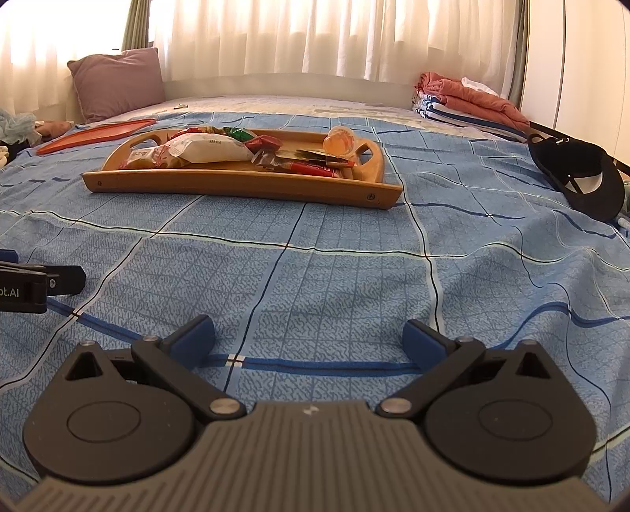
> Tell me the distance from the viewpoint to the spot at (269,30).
131.5 cm
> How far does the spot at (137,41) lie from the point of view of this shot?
120.8 cm
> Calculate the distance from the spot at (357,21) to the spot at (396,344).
171.5 cm
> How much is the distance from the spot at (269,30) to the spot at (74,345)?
178.1 cm
